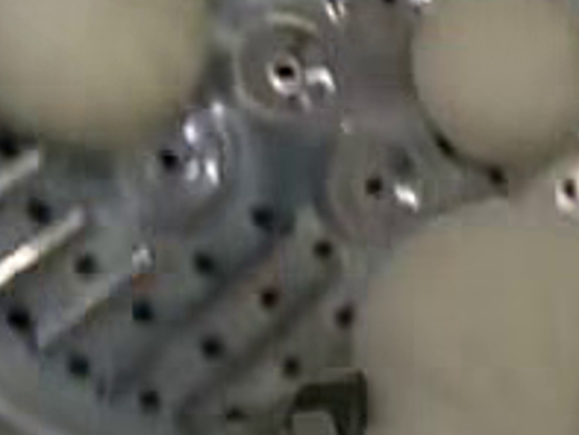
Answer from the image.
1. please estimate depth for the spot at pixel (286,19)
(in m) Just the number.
0.353
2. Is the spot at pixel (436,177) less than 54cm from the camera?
Yes
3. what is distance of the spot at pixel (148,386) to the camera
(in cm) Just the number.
32.7
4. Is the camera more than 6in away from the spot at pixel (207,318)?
Yes
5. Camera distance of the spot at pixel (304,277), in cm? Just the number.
34.2
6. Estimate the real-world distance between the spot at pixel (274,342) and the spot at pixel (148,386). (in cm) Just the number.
4.2
